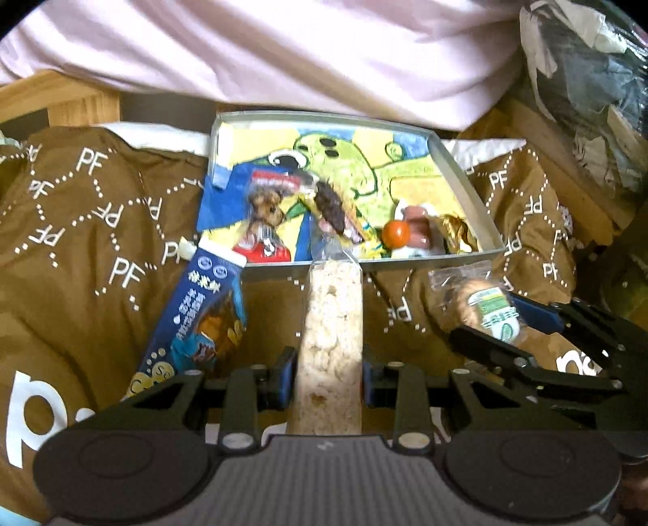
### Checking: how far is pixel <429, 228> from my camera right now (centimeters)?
Estimated at 34 centimeters.

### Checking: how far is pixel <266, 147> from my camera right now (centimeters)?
Estimated at 38 centimeters.

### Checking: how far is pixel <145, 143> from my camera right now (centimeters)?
Estimated at 30 centimeters.

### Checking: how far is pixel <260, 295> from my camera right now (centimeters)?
Estimated at 28 centimeters.

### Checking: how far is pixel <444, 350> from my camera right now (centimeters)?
Estimated at 29 centimeters.

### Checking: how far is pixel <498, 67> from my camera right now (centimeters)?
Estimated at 41 centimeters.

